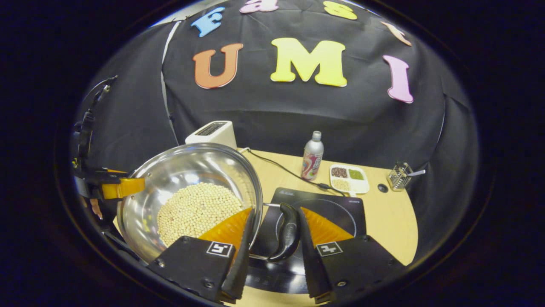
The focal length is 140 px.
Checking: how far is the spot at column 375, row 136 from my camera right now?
Around 56.6 cm.
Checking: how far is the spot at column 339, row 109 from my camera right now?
Around 56.4 cm.
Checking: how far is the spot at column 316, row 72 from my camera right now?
Around 50.5 cm.
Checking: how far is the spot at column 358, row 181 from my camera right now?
Around 44.9 cm.
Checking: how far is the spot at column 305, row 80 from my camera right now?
Around 54.0 cm.
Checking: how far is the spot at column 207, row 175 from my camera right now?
Around 22.9 cm.
